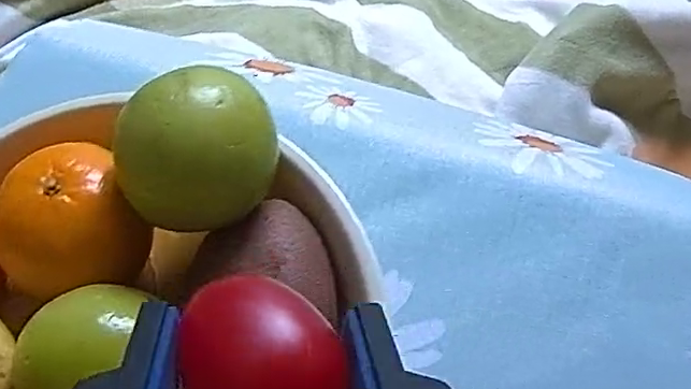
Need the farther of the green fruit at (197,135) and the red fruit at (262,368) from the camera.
That's the green fruit.
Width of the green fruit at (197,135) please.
About 0.052m across.
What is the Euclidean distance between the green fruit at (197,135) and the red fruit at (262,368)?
The distance is about 0.099m.
